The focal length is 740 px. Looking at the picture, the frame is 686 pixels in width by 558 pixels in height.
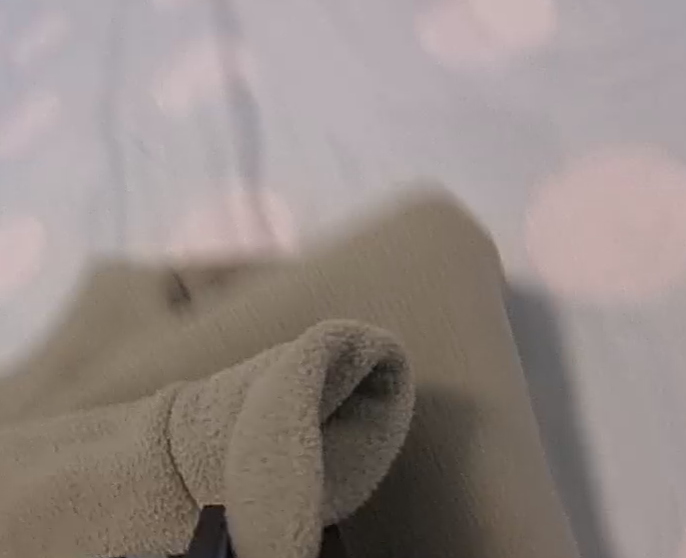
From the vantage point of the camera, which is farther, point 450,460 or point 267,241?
point 267,241

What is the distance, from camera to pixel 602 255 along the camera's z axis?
26.4 cm

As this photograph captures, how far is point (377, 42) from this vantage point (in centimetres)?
39.1

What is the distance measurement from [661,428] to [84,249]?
31.6 cm

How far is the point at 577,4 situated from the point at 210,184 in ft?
0.69

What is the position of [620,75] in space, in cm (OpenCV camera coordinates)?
(12.3, -9.1, 30.7)

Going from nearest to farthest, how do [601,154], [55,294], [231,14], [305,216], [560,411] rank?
[560,411]
[601,154]
[305,216]
[55,294]
[231,14]

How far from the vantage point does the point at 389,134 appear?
34.6cm

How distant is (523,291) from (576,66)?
0.12m

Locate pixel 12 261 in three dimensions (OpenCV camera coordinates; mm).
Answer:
(-205, -14, 436)

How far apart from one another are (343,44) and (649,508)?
11.56 inches

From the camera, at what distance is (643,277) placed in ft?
0.83

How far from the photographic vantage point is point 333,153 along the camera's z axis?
1.172ft

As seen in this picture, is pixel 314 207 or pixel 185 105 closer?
pixel 314 207

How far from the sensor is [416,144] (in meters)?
0.34

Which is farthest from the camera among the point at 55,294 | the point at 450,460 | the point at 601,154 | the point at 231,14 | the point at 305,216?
the point at 231,14

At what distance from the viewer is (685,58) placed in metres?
0.30

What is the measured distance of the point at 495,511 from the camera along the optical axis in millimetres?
151

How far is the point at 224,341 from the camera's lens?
190mm

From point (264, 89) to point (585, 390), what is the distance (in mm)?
256

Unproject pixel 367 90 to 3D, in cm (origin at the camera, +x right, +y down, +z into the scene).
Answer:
(1.4, -9.5, 37.3)

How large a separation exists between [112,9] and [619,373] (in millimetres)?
516
